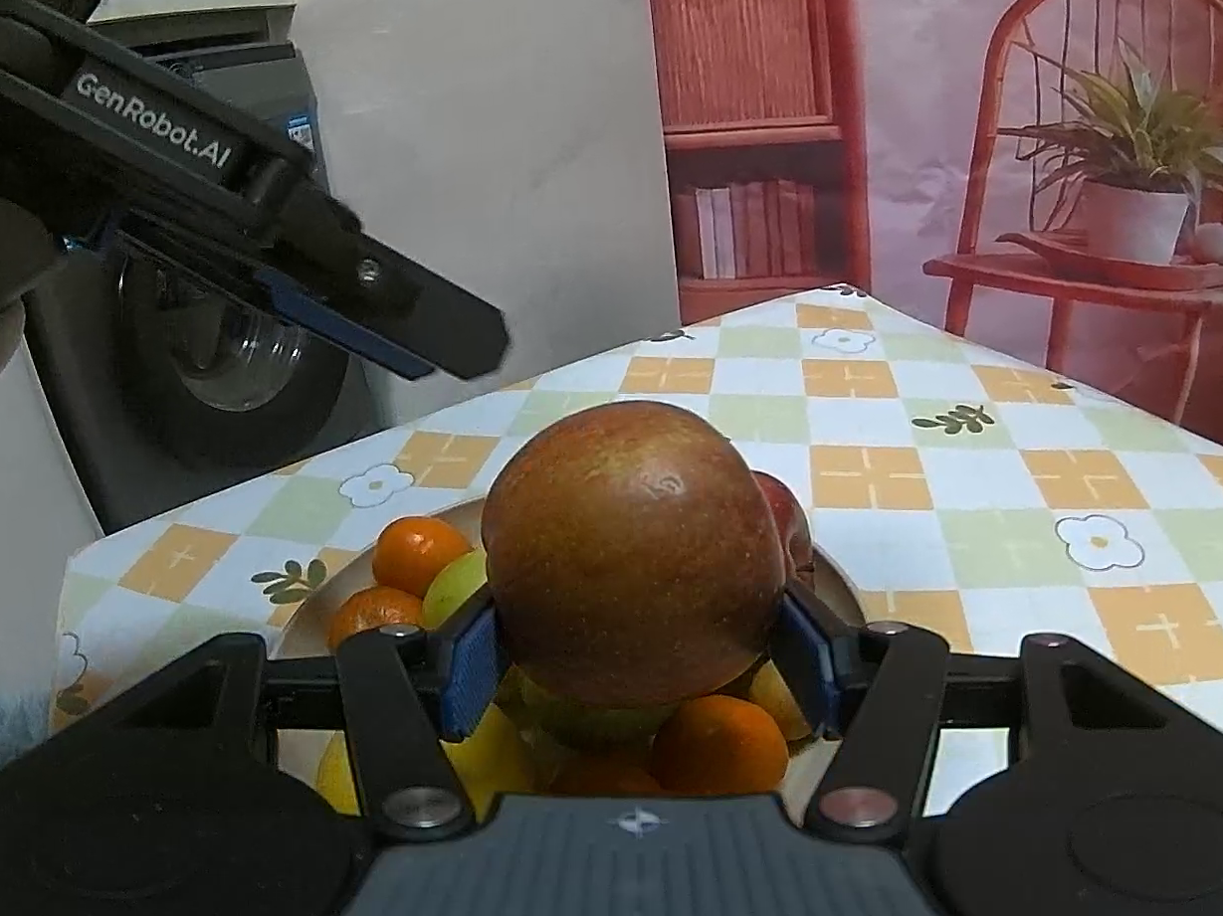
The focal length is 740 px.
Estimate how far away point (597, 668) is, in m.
0.11
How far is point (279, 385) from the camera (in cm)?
102.1
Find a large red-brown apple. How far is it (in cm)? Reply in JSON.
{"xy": [629, 529], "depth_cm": 11.1}
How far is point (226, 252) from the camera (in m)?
0.12
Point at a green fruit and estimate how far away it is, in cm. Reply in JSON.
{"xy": [562, 722], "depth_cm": 17.3}
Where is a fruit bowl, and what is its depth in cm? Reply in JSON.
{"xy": [303, 749], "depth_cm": 18.5}
